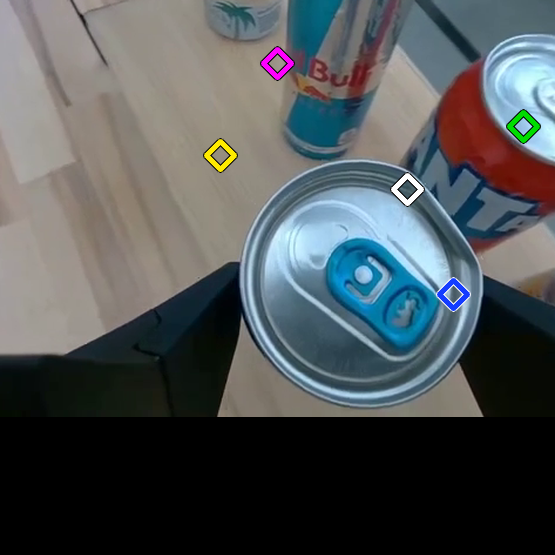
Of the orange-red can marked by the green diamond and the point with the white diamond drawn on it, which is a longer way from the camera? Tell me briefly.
Looks like the orange-red can marked by the green diamond.

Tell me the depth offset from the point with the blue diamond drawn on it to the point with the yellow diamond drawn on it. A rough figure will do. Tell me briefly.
Around 17 centimetres deeper.

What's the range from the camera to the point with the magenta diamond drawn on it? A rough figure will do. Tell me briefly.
Estimated at 28 centimetres.

